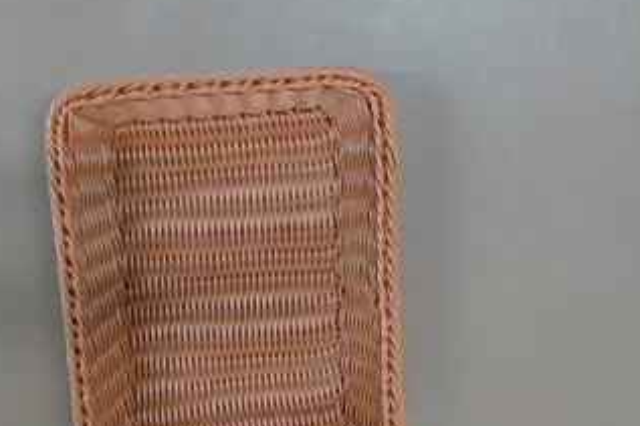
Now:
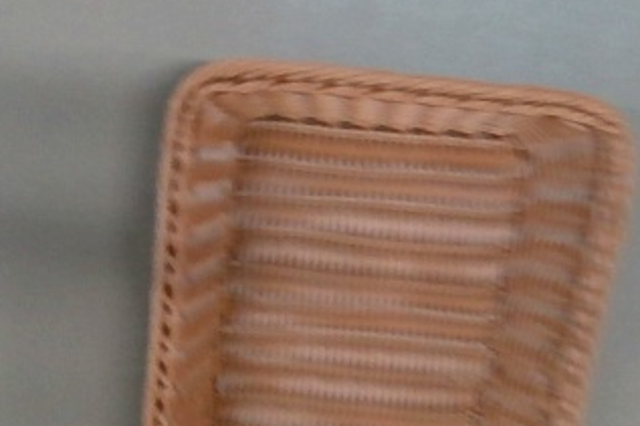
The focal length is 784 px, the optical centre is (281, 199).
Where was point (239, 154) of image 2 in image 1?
[113, 154]
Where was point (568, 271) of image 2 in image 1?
[371, 204]
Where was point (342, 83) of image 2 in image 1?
[165, 86]
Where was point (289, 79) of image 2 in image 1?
[127, 89]
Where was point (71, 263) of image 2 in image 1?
[3, 258]
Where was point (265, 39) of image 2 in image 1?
[119, 64]
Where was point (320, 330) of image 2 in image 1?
[201, 281]
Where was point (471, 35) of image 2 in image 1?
[274, 37]
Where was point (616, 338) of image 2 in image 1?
[436, 254]
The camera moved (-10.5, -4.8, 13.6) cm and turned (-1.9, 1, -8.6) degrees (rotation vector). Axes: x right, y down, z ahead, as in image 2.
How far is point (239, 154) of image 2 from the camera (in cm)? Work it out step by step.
Match in image 1: (113, 154)
Lens distortion: small
Without the rotation = (113, 154) rotated by (1.9, -1, 8.6) degrees = (109, 102)
Parallax in x = 109 - 239 = -130 px
Pixels from centre = 109 - 281 = -172 px
Depth = (focal length * move right - pixels from centre * move ahead) / parallax = (784 * (-10.5) - (-172) * 13.6) / (-130) = (-8232 - (-2339.2)) / (-130) = -5892.8 / (-130) = 45.3 cm
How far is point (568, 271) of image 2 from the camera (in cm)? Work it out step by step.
Match in image 1: (371, 204)
Lens distortion: small
Without the rotation = (371, 204) rotated by (1.9, -1, 8.6) degrees = (357, 190)
Parallax in x = 357 - 568 = -211 px
Pixels from centre = 357 - 281 = 76 px
Depth = (focal length * move right - pixels from centre * move ahead) / parallax = (784 * (-10.5) - 76 * 13.6) / (-211) = (-8232 - 1033.6) / (-211) = -9265.6 / (-211) = 43.9 cm
